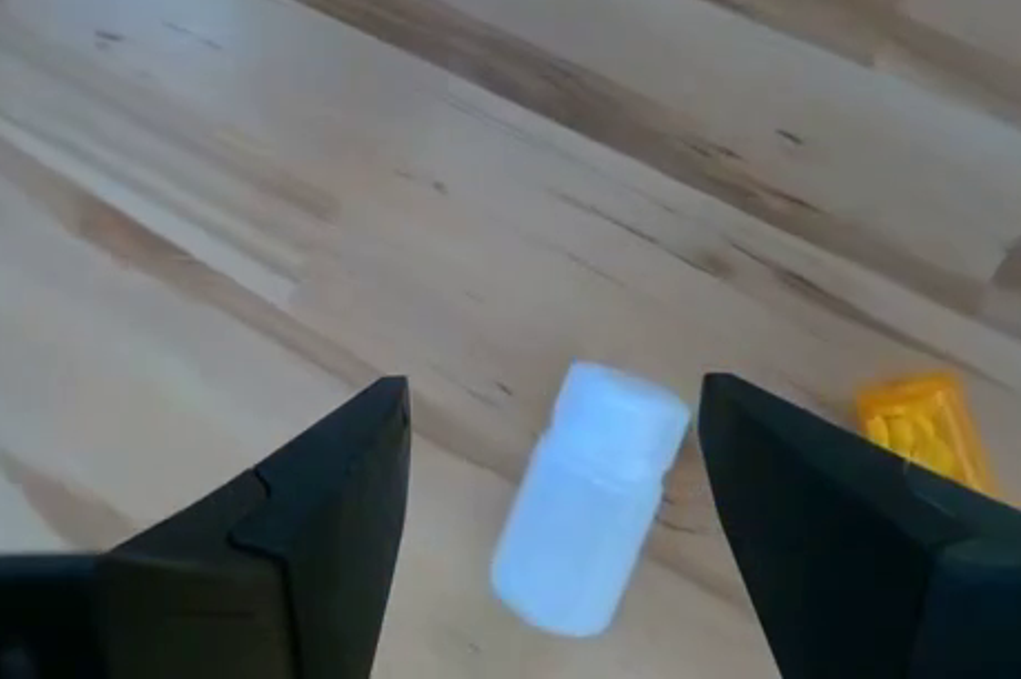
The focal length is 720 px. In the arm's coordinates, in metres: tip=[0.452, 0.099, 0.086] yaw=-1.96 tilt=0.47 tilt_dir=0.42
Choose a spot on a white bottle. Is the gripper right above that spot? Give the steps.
White bottle: pixel (604, 453)
Where the gripper would land: (654, 337)
Offset right in the image ≈ -0.010 m
Offset up in the image ≈ -0.028 m
Image right, in the arm's axes = (cos(yaw), sin(yaw)) = (cos(-1.96), sin(-1.96)) = (-0.379, -0.925)
Image up, in the arm's axes = (-sin(yaw), cos(yaw)) = (0.925, -0.379)
Move = offset right × image right + offset up × image up = -0.010 × (-0.379, -0.925) + (-0.028) × (0.925, -0.379) = (-0.022, 0.020) m
Goal = tip + move = (0.452, 0.099) + (-0.022, 0.020) = (0.430, 0.119) m
Distance to move = √((-0.022)² + 0.020²) = 0.030 m
Lined up (within 0.02 m)? 0.030 ≥ 0.02, so no
